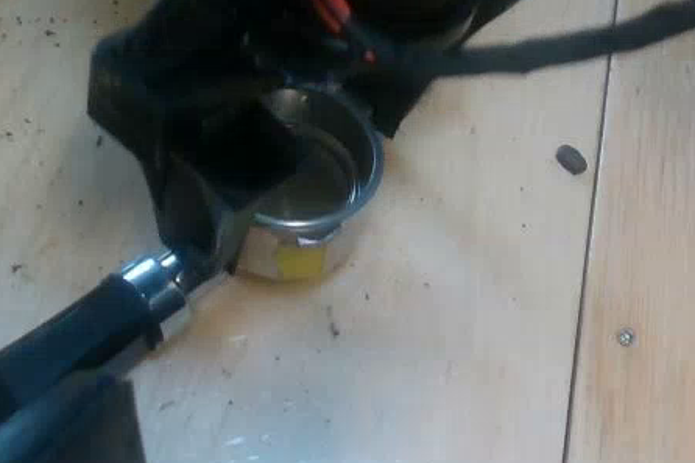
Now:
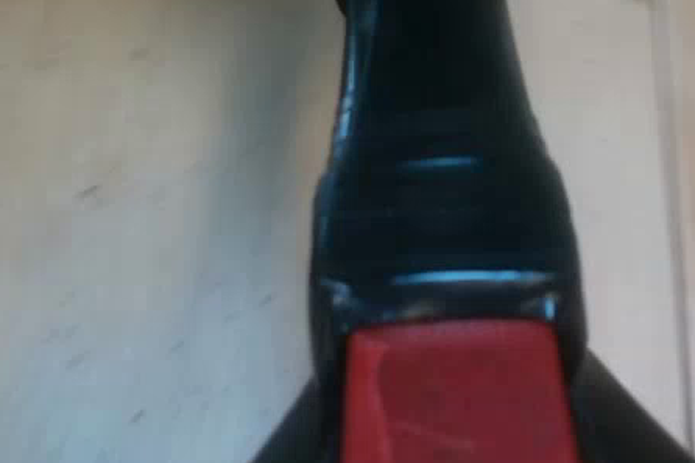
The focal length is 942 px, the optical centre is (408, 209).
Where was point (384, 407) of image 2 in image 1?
moved
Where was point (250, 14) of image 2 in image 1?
hidden
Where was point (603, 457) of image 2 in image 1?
on the gripper
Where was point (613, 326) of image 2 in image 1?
out of view
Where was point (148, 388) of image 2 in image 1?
out of view
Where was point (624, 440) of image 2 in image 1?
on the gripper
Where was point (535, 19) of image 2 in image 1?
[480, 176]
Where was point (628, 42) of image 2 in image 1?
[561, 214]
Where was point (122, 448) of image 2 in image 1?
out of view
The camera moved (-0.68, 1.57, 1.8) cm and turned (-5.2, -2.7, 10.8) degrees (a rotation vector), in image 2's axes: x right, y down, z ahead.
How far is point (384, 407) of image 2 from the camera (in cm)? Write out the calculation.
Same point in image 1: it moved, so can't triangulate
Depth by eye ≈ 8.8 cm
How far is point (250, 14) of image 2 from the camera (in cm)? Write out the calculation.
Same point in image 1: hidden, so can't triangulate
Depth by eye ≈ 32.7 cm
